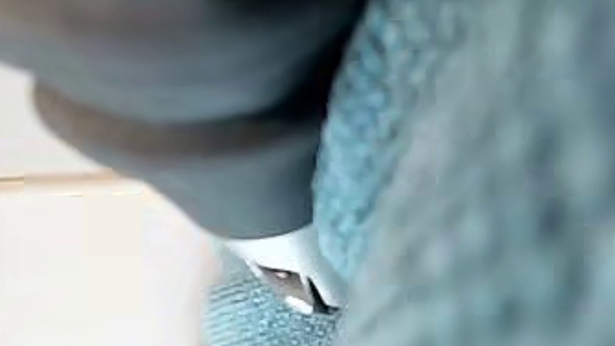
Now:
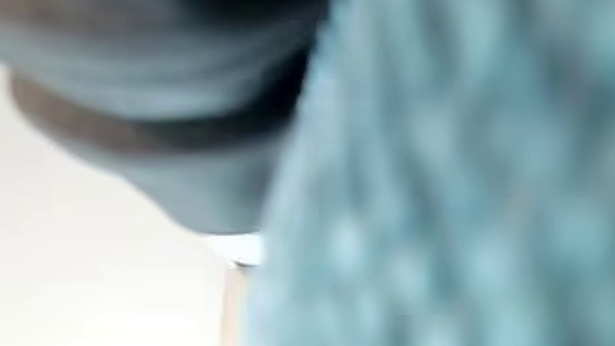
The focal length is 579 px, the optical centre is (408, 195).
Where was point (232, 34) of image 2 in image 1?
on the gripper
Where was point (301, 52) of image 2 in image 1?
on the gripper
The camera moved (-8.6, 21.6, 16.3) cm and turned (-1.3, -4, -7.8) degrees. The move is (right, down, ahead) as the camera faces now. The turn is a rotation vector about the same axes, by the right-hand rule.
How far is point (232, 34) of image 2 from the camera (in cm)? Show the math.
Same point in image 1: it moves with the camera, so can't triangulate
Depth by eye ≈ 6.4 cm
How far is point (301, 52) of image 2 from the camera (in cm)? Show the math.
Same point in image 1: it moves with the camera, so can't triangulate
Depth by eye ≈ 7.1 cm
